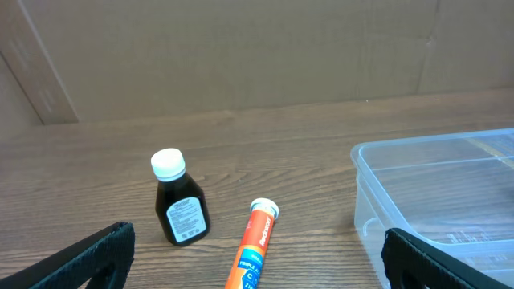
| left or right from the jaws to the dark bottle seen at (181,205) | Left |
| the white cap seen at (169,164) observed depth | 25.1 cm |
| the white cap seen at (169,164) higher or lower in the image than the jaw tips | Higher |
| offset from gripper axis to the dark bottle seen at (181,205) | Left 7.8 cm; down 10.1 cm |
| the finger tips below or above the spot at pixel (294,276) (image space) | Above |
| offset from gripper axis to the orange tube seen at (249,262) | Left 0.7 cm; down 13.0 cm |
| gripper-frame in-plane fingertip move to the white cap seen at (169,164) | Left 8.5 cm; down 5.5 cm |
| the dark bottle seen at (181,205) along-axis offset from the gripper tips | 14.1 cm |
